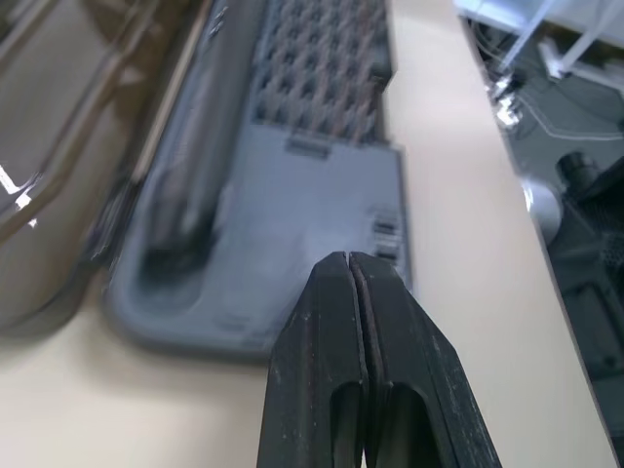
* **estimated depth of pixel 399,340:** 6.2 cm
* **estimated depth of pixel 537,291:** 15.7 cm
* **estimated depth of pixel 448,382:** 5.8 cm
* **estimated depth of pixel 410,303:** 6.9 cm
